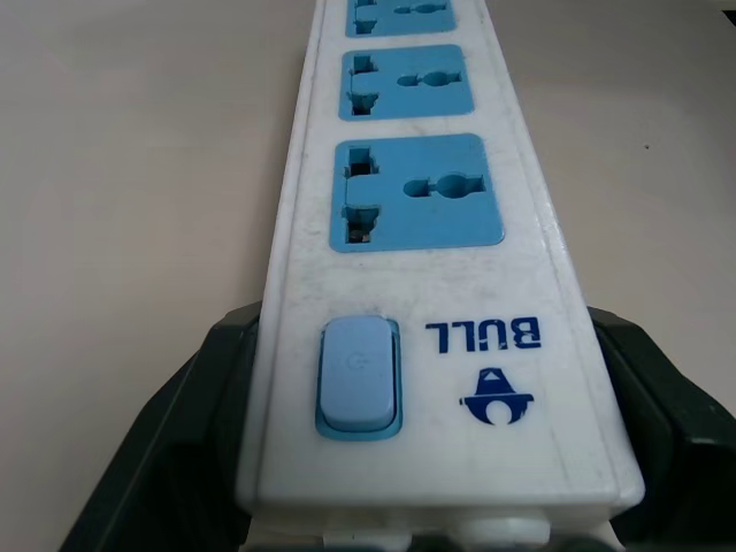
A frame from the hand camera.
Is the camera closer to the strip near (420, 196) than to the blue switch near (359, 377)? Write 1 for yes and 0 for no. 0
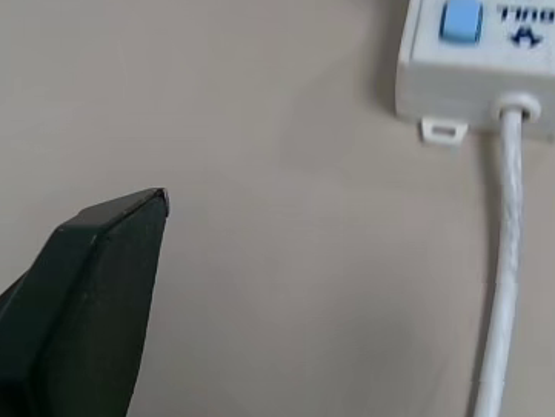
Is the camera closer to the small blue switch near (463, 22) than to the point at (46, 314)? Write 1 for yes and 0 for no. 0
